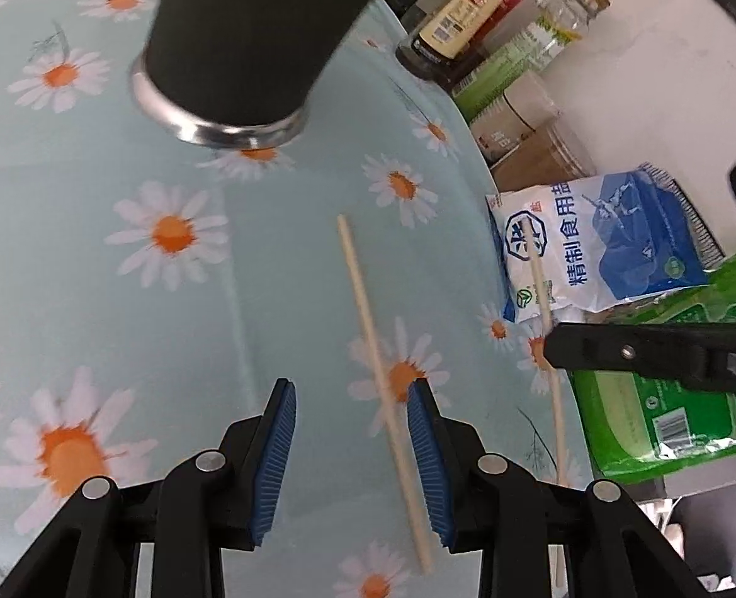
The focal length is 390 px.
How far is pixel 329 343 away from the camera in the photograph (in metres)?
0.177

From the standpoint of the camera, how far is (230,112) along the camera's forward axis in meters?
0.176

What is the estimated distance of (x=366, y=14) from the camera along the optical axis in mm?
370

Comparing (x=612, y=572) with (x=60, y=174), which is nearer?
(x=612, y=572)

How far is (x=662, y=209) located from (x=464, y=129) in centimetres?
19.6

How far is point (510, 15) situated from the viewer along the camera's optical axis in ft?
0.978

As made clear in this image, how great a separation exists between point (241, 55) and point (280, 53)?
1.8 centimetres

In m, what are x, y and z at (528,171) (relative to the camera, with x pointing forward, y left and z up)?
(0.297, -0.136, 0.107)

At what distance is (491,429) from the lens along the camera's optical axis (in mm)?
213

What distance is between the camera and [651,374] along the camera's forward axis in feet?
0.393

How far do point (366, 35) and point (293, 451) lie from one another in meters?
0.386

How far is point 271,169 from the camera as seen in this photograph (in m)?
0.198

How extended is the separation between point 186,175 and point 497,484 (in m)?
0.179

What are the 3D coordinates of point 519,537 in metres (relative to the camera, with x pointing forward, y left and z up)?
(0.056, -0.027, -0.043)

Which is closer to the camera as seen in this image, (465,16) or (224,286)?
(224,286)

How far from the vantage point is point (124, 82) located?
0.540 feet

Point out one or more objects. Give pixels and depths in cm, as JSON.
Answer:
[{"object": "black utensil cup", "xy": [263, 0], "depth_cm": 12.1}, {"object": "daisy-print cloth", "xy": [99, 264], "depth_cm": 13.0}]

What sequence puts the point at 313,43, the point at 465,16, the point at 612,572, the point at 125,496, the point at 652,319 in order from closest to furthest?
the point at 612,572
the point at 125,496
the point at 313,43
the point at 652,319
the point at 465,16
